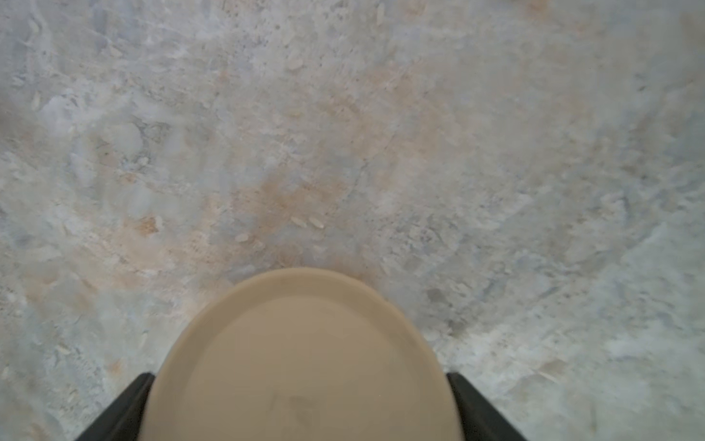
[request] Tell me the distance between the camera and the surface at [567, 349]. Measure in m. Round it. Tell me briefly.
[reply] Estimated at 0.13 m.
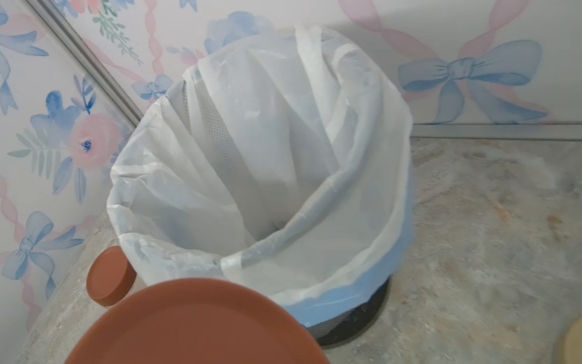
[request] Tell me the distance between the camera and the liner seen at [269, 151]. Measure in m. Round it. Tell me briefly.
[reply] Estimated at 0.40 m.
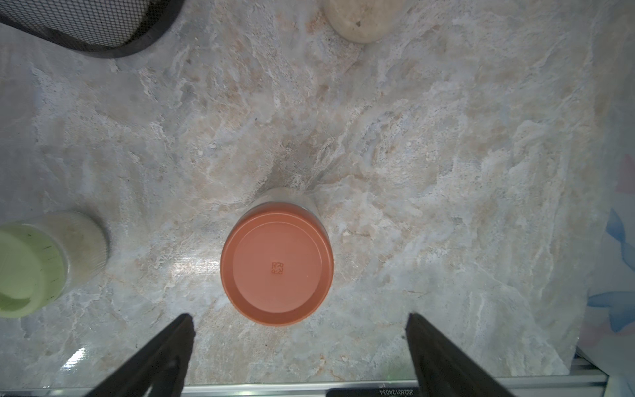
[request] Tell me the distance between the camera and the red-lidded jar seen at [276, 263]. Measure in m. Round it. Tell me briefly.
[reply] Estimated at 0.15 m.
